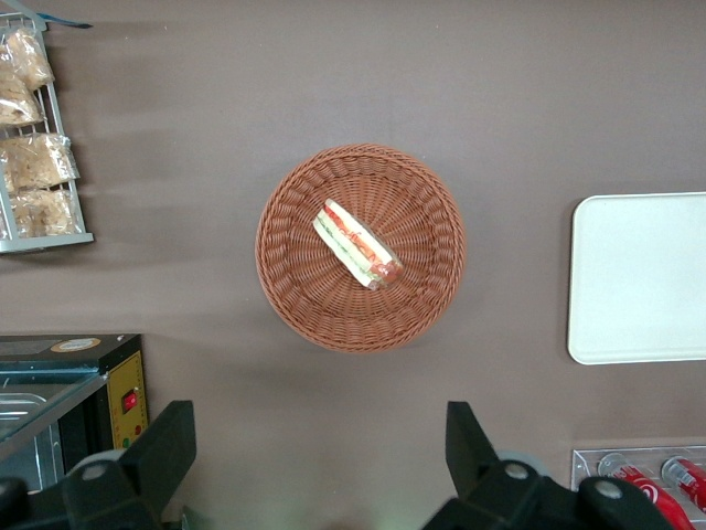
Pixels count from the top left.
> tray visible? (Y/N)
Y
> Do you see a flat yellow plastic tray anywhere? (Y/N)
N
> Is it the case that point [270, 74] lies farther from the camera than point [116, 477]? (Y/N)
Y
